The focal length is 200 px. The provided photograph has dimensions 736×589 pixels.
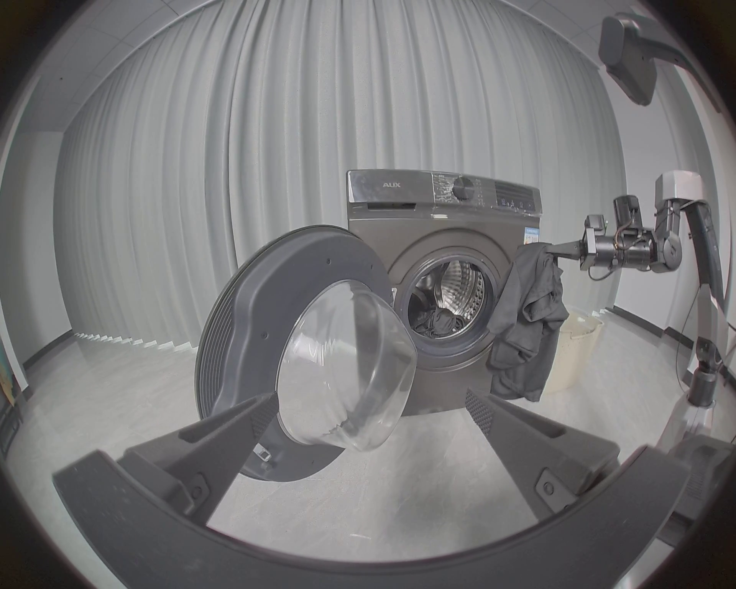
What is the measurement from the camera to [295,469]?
0.781 feet

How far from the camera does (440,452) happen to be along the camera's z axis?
548 millimetres

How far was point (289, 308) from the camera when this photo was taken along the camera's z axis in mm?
221

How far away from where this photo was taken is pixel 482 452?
51.5cm

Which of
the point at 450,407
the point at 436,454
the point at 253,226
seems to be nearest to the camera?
the point at 436,454

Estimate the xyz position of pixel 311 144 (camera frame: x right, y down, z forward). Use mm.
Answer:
(-288, -757, 846)

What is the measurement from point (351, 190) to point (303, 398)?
1.468 feet

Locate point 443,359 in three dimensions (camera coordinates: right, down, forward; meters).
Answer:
(0.254, 0.222, 0.620)

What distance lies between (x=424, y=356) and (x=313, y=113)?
4.084ft

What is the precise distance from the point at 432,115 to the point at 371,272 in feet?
3.617

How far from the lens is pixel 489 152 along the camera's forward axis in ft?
2.825

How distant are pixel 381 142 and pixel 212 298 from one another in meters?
1.290

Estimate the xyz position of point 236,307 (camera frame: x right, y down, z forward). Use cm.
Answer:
(-13.5, 1.4, 18.2)

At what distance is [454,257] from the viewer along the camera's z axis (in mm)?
518

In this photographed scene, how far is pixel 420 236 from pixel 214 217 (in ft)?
3.512

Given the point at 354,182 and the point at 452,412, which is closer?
the point at 354,182

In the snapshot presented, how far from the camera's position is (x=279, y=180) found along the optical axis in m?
0.889

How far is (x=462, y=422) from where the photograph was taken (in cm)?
65.4

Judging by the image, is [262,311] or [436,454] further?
[436,454]

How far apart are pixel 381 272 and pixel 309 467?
40.2 cm

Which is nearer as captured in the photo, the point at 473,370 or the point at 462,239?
the point at 462,239

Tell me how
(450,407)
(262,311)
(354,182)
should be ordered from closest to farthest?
1. (262,311)
2. (354,182)
3. (450,407)

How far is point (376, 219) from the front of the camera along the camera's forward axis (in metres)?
0.482
